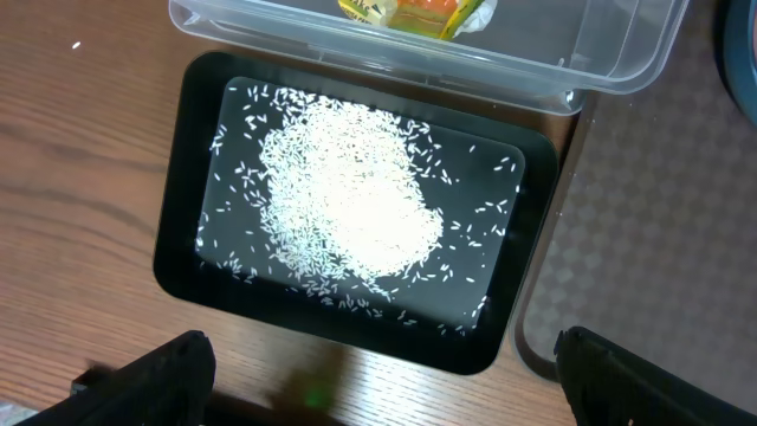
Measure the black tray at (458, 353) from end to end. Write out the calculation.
True span ≈ 28.2 cm
Endpoints: (169, 165), (527, 260)
Span in the image = √((527 − 169)² + (260 − 165)²) = 370 px
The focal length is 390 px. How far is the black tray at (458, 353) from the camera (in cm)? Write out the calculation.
Depth = focal length × true span / span in the image = 390 × 28.2 / 370 = 29.7 cm
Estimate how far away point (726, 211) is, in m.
0.296
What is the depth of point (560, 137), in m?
0.298
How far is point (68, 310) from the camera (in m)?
0.348
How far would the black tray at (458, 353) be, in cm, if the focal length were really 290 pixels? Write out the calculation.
Depth = focal length × true span / span in the image = 290 × 28.2 / 370 = 22.1 cm
